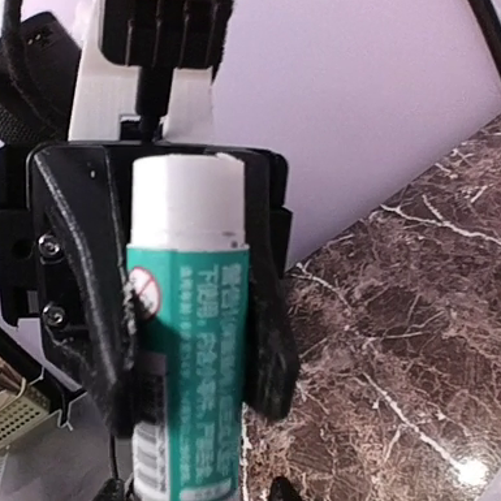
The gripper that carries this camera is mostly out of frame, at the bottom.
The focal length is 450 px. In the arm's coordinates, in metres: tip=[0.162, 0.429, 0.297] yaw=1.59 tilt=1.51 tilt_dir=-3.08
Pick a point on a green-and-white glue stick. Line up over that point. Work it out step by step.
Green-and-white glue stick: pixel (188, 249)
Where the gripper would land: (196, 496)
Gap right in the image ≈ 0.031 m
Gap up in the image ≈ 0.010 m
Image right, in the arm's axes = (cos(yaw), sin(yaw)) = (cos(1.59), sin(1.59)) = (-0.019, 1.000)
Image up, in the arm's axes = (-sin(yaw), cos(yaw)) = (-1.000, -0.019)
Move = gap right × image right + gap up × image up = 0.031 × (-0.019, 1.000) + 0.010 × (-1.000, -0.019) = (-0.011, 0.031) m
New position = tip + move = (0.162, 0.429) + (-0.011, 0.031) = (0.151, 0.460) m
Length of the move = √((-0.011)² + 0.031²) = 0.033 m
Lined up before moving (within 0.02 m)? 0.033 ≥ 0.02, so no
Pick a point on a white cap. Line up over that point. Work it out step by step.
White cap: pixel (188, 197)
Where the gripper would land: (196, 496)
Gap right in the image ≈ 0.035 m
Gap up in the image ≈ 0.014 m
Image right, in the arm's axes = (cos(yaw), sin(yaw)) = (cos(1.59), sin(1.59)) = (-0.019, 1.000)
Image up, in the arm's axes = (-sin(yaw), cos(yaw)) = (-1.000, -0.019)
Move = gap right × image right + gap up × image up = 0.035 × (-0.019, 1.000) + 0.014 × (-1.000, -0.019) = (-0.015, 0.035) m
New position = tip + move = (0.162, 0.429) + (-0.015, 0.035) = (0.147, 0.464) m
Length of the move = √((-0.015)² + 0.035²) = 0.038 m
Lined up before moving (within 0.02 m)? 0.038 ≥ 0.02, so no
